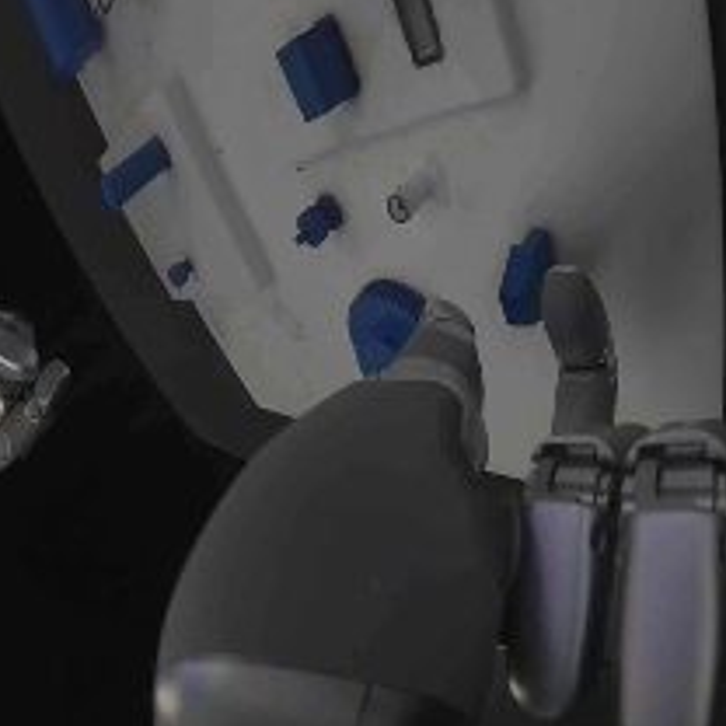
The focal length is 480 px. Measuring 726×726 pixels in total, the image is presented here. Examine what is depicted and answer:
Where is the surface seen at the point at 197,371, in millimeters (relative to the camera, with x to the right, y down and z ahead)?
(-187, 7, 527)

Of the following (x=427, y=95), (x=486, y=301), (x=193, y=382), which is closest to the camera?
(x=427, y=95)

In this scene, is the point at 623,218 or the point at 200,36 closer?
the point at 623,218

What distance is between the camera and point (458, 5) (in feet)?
0.370

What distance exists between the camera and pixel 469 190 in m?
0.157

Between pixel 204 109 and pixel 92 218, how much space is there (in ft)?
1.120

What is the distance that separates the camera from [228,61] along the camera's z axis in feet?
0.654

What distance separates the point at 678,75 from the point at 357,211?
0.137 metres

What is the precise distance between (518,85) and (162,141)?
206 millimetres

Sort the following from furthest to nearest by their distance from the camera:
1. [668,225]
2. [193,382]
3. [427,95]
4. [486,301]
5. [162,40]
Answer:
[193,382], [162,40], [486,301], [427,95], [668,225]

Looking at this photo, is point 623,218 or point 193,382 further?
point 193,382

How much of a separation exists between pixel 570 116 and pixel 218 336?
345mm

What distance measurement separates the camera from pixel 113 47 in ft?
0.845

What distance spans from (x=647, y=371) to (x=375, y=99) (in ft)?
0.403

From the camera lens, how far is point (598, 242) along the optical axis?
0.134 metres

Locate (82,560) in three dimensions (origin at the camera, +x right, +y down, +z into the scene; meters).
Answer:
(-0.597, 0.310, 0.886)

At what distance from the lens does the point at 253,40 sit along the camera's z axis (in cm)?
16.9

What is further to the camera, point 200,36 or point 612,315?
point 200,36

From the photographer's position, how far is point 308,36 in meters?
0.137

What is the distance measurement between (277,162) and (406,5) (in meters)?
0.109

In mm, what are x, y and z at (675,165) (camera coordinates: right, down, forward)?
(82, -44, 104)

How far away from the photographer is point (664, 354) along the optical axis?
139mm

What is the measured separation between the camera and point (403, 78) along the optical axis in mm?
139
